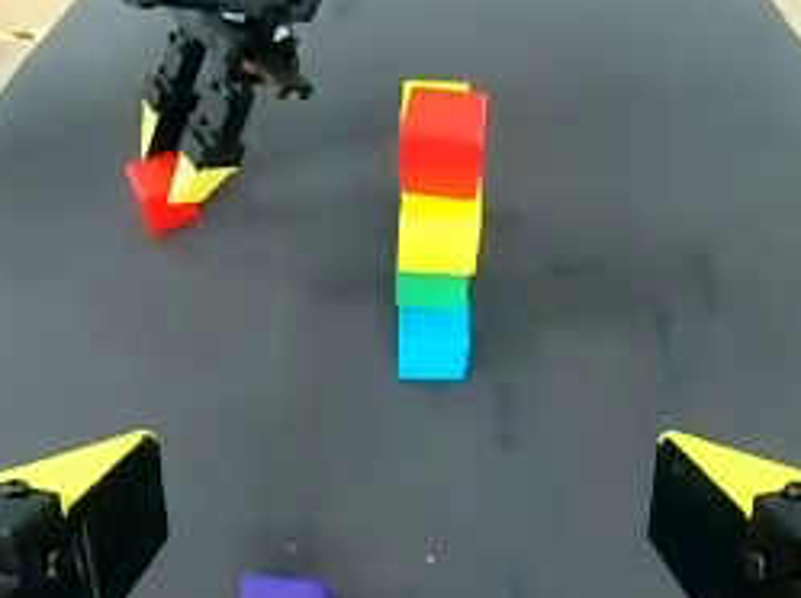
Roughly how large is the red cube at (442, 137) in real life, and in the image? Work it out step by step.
Real size: about 3.8 cm
Endpoints: (439, 193), (445, 91)
Size in the image = sqrt((445 - 439)^2 + (193 - 91)^2) = 102 px
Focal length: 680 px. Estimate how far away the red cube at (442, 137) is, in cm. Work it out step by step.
Distance from the camera = focal length * real size / size in the image = 680 * 3.8 / 102 = 25.3 cm
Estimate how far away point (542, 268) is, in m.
0.352
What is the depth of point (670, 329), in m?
0.324
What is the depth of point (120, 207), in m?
0.376
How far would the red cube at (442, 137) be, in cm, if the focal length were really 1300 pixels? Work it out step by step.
Distance from the camera = focal length * real size / size in the image = 1300 * 3.8 / 102 = 48.4 cm
